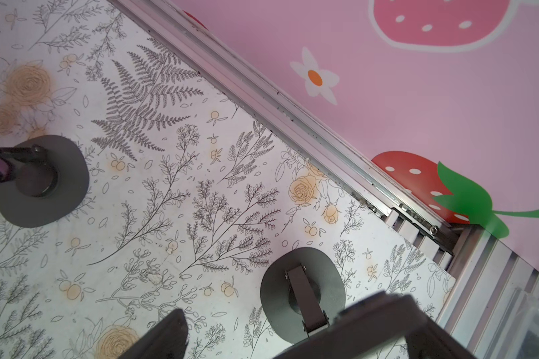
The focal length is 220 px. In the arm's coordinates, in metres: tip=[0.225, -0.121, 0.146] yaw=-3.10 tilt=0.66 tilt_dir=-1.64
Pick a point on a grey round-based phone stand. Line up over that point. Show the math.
Grey round-based phone stand: at (29, 211)
Going straight down, the gripper lands at: (293, 322)
Gap right in the image ≈ -0.241 m
Gap up in the image ≈ 0.059 m
Image right, in the arm's axes = (cos(yaw), sin(yaw)) = (cos(-3.10), sin(-3.10)) = (-0.999, -0.042)
Image up, in the arm's axes = (-sin(yaw), cos(yaw)) = (0.042, -0.999)
Move = gap right × image right + gap up × image up = -0.241 × (-0.999, -0.042) + 0.059 × (0.042, -0.999) = (0.243, -0.049) m
Goal = tip + move = (0.225, -0.121) + (0.243, -0.049) = (0.468, -0.170) m
Length of the move = √(0.243² + (-0.049)²) = 0.248 m
Lined up to begin with (within 0.02 m)? 0.248 ≥ 0.02, so no
